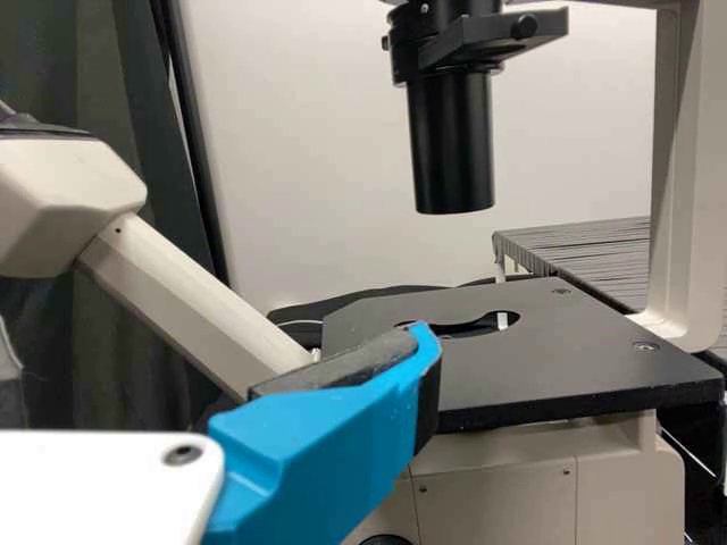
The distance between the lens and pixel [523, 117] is 104 centimeters.
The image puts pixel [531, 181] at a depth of 107 centimeters.
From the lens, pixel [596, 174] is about 106 centimeters away.
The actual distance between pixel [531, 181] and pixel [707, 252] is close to 79 centimeters.
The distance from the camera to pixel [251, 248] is 114 centimeters.
